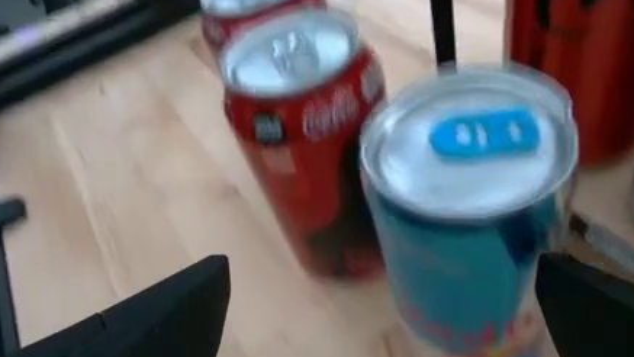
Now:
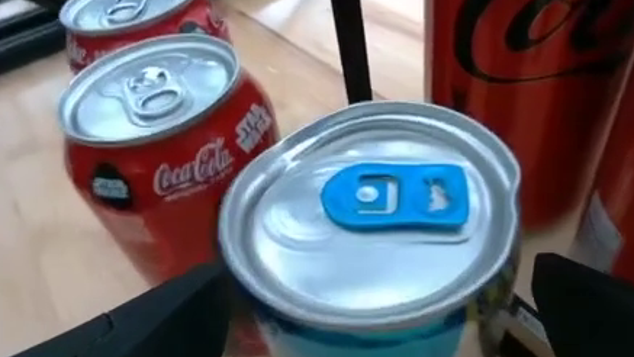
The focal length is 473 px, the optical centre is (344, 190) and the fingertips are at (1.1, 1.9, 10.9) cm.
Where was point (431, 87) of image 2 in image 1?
[511, 46]
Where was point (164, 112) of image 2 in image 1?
[307, 71]
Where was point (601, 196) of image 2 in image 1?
out of view
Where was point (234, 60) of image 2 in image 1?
[355, 29]
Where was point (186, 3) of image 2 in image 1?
out of view
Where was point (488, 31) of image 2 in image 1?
out of view
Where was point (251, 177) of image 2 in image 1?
[382, 120]
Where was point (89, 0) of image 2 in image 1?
out of view
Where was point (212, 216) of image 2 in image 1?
[340, 153]
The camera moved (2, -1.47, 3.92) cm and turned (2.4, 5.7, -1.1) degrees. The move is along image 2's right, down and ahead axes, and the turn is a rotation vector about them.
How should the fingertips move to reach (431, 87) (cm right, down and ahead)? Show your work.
Match in image 1: (511, 46)
Lens distortion: small
Corrected for the turn = (511, 46) rotated by (-2.4, -5.7, 1.1) degrees = (461, 74)
Shift in x = 461 − 431 = 30 px
Pixels from centre = 461 − 344 = 117 px
Depth = (focal length × move right − pixels from centre × move ahead) ÷ shift = (473 × 2 − 117 × 3.92) ÷ 30 = (946 − 458.64) ÷ 30 = 487.36 ÷ 30 = 16.2 cm
Right of the camera = (x − centre x) × depth ÷ focal length = (431 − 344) × 16.2 ÷ 473 = 3.0 cm
Down from the camera = (y − centre y) × depth ÷ focal length = (87 − 190) × 16.2 ÷ 473 = -3.5 cm
From the fingertips = (right, down, depth) − fingertips = (3.0, -3.5, 16.2) − (1.1, 1.9, 10.9) = (1.9, -5.4, 5.3) cm
Between the fingers? no
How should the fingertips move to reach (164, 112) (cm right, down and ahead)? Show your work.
Match in image 1: (307, 71)
Lens distortion: small
Corrected for the turn = (307, 71) rotated by (-2.4, -5.7, 1.1) degrees = (262, 89)
Shift in x = 262 − 164 = 98 px
Pixels from centre = 262 − 344 = -82 px
Depth = (focal length × move right − pixels from centre × move ahead) ÷ shift = (473 × 2 − (-82) × 3.92) ÷ 98 = (946 − (-321.44)) ÷ 98 = 1267.44 ÷ 98 = 12.9 cm
Right of the camera = (x − centre x) × depth ÷ focal length = (164 − 344) × 12.9 ÷ 473 = -4.9 cm
Down from the camera = (y − centre y) × depth ÷ focal length = (112 − 190) × 12.9 ÷ 473 = -2.1 cm
From the fingertips = (right, down, depth) − fingertips = (-4.9, -2.1, 12.9) − (1.1, 1.9, 10.9) = (-6.0, -4.0, 2.0) cm
Between the fingers? no
